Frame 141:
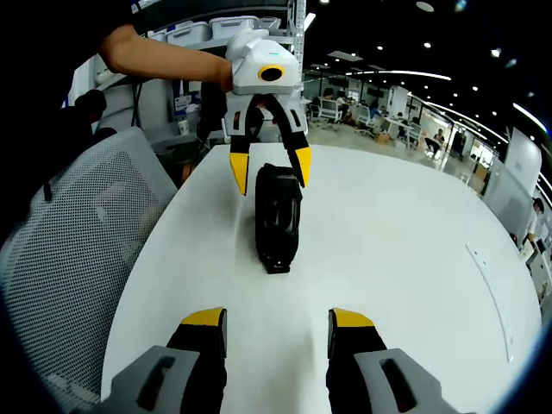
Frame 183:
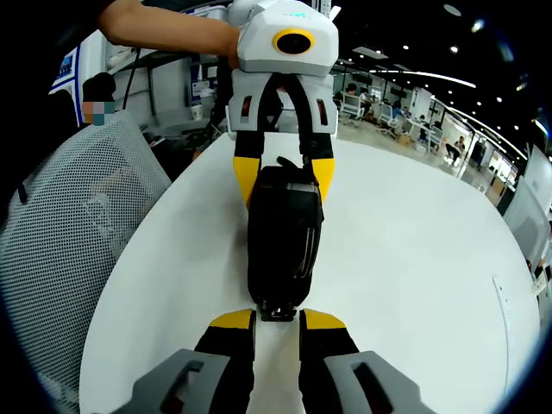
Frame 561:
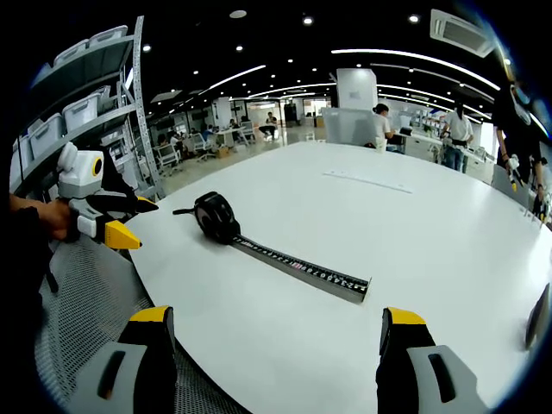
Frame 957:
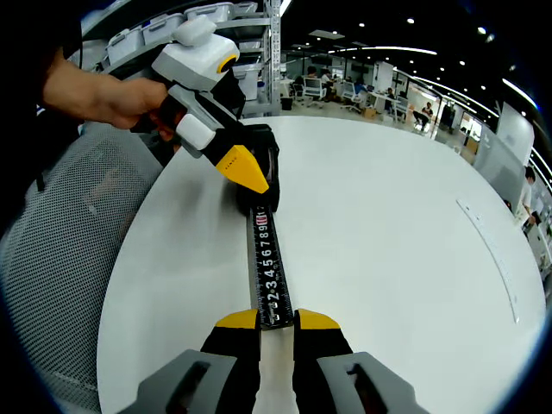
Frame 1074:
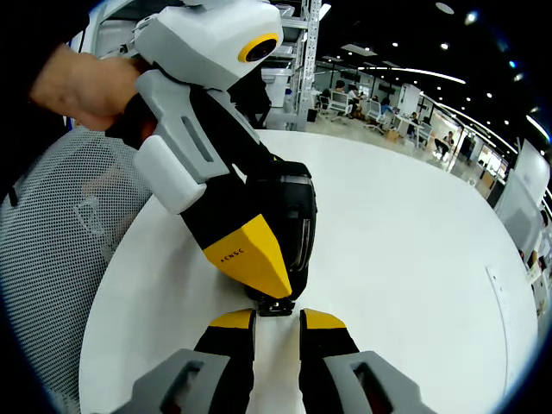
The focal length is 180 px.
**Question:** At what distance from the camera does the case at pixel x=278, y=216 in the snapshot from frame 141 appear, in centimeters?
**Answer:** I'd say 16.9 cm.

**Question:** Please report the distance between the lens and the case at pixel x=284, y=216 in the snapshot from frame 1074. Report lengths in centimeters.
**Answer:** I'd estimate 9.6 cm.

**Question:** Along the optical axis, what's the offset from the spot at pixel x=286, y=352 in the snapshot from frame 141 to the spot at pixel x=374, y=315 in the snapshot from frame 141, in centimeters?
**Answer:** Roughly 2.4 cm.

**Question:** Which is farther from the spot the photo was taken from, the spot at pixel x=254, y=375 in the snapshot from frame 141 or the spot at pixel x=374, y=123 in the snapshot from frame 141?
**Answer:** The spot at pixel x=374, y=123 in the snapshot from frame 141 is farther.

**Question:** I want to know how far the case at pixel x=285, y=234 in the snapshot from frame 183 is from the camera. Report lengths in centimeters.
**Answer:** 10.6 cm, roughly.

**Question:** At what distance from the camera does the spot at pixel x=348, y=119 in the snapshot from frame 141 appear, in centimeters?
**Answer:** Roughly 421.4 cm.

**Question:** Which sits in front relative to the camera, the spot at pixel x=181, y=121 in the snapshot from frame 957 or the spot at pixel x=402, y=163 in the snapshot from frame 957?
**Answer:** The spot at pixel x=181, y=121 in the snapshot from frame 957 is closer to the camera.

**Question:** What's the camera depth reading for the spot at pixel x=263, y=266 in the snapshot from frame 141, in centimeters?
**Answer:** It's 19.5 cm away.

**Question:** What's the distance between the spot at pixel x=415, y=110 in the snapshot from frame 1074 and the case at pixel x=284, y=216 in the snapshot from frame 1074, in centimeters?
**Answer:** Estimated: 578.7 cm.

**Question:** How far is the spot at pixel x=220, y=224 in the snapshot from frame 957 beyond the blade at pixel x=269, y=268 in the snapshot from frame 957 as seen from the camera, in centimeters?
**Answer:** Around 6.0 cm, I think.

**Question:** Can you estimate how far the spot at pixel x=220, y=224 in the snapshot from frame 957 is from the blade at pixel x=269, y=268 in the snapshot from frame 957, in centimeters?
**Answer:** I'd say 8.9 cm.

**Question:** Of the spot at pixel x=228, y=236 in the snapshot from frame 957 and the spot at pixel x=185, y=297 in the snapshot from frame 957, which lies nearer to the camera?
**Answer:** Going with the spot at pixel x=185, y=297 in the snapshot from frame 957.

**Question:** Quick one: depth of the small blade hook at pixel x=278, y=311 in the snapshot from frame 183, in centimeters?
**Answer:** Somewhere near 12.1 cm.

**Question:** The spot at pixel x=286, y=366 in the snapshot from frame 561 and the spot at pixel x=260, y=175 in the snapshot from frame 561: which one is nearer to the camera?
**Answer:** The spot at pixel x=286, y=366 in the snapshot from frame 561 is closest.

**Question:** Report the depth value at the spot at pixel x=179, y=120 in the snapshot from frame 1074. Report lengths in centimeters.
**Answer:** The camera is 6.3 cm from the spot at pixel x=179, y=120 in the snapshot from frame 1074.

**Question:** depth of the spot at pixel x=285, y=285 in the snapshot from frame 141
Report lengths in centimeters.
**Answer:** Approximately 17.8 cm.

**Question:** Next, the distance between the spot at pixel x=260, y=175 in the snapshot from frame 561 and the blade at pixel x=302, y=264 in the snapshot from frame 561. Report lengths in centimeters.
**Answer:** Estimated: 42.6 cm.

